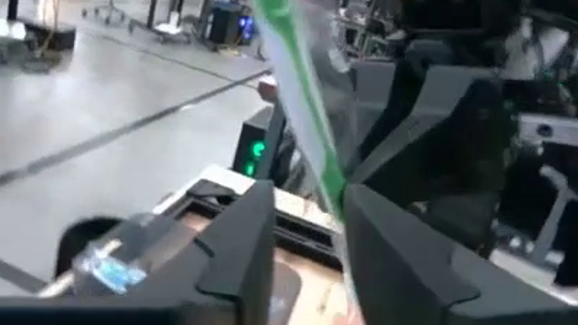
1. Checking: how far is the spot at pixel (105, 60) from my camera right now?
about 4.590 meters
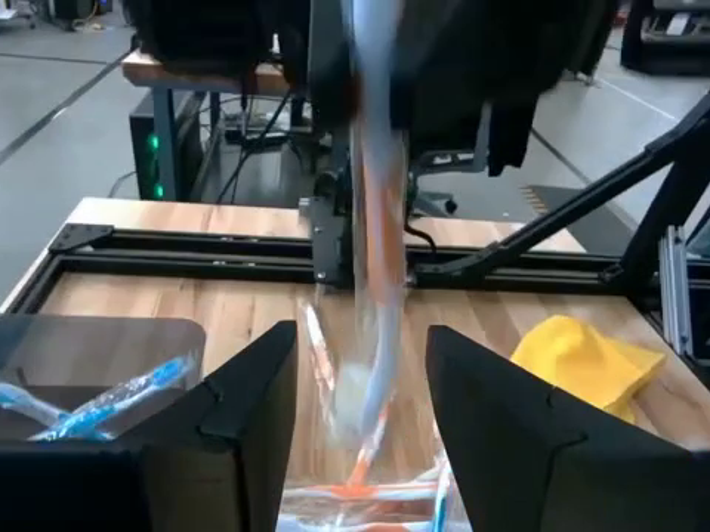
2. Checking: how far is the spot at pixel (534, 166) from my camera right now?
about 3.425 meters
